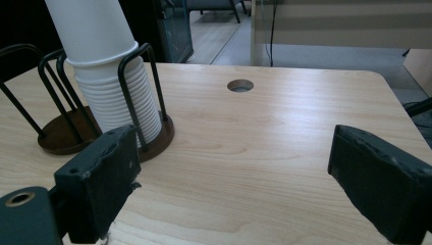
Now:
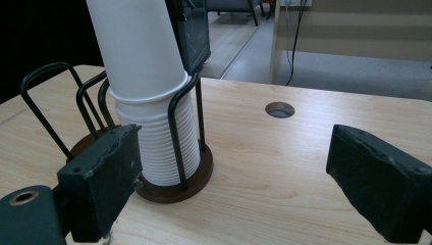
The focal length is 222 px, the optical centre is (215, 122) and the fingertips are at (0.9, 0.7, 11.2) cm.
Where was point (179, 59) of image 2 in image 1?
[127, 29]
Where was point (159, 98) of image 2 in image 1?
[109, 61]
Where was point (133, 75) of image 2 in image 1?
[83, 39]
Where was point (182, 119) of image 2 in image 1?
[135, 84]
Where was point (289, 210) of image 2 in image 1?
[238, 162]
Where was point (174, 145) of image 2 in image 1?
[129, 108]
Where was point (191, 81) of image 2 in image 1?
[139, 48]
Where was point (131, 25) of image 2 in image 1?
out of view
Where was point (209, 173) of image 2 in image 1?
[169, 138]
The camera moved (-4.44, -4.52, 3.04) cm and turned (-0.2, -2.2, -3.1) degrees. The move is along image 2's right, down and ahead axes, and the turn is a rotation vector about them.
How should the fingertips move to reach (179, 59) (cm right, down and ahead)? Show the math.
Same point in image 1: (127, 29)
Lens distortion: small
Corrected for the turn = (127, 29) rotated by (0.2, 2.2, 3.1) degrees = (142, 25)
Parallax in x = 142 - 179 = -37 px
Pixels from centre = 142 - 215 = -73 px
Depth = (focal length × move right - pixels from centre × move ahead) / parallax = (222 × (-4.44) - (-73) × 3.04) / (-37) = (-985.68 - (-221.92)) / (-37) = -763.76 / (-37) = 20.6 cm
Right of the camera = (x - centre x) × depth / focal length = (179 - 215) × 20.6 / 222 = -3.3 cm
Down from the camera = (y - centre y) × depth / focal length = (59 - 122) × 20.6 / 222 = -5.8 cm
From the fingertips = (right, down, depth) - fingertips = (-3.3, -5.8, 20.6) - (0.9, 0.7, 11.2) = (-4.2, -6.5, 9.4) cm
Between the fingers? no
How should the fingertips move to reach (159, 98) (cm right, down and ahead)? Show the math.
Same point in image 1: (109, 61)
Lens distortion: small
Corrected for the turn = (109, 61) rotated by (0.2, 2.2, 3.1) degrees = (123, 56)
Parallax in y = 56 - 98 = -42 px
Pixels from centre = 56 - 122 = -66 px
Depth = (focal length × move down - pixels from centre × move ahead) / parallax = (222 × (-4.52) - (-66) × 3.04) / (-42) = (-1003.44 - (-200.64)) / (-42) = -802.8 / (-42) = 19.1 cm
Right of the camera = (x - centre x) × depth / focal length = (159 - 215) × 19.1 / 222 = -4.8 cm
Down from the camera = (y - centre y) × depth / focal length = (98 - 122) × 19.1 / 222 = -2.1 cm
From the fingertips = (right, down, depth) - fingertips = (-4.8, -2.1, 19.1) - (0.9, 0.7, 11.2) = (-5.7, -2.8, 7.9) cm
Between the fingers? no
